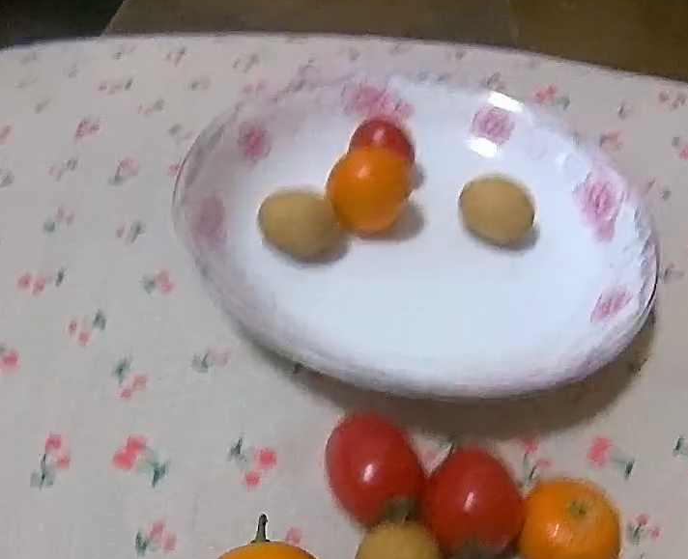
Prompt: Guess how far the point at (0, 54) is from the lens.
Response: About 41.1 cm from the camera.

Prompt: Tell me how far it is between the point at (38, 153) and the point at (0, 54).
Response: Looks like 13.3 cm.

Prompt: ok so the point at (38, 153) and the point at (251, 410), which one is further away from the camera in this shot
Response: My answer is the point at (38, 153).

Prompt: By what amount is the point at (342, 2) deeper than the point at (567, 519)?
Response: The gap is 28.7 cm.

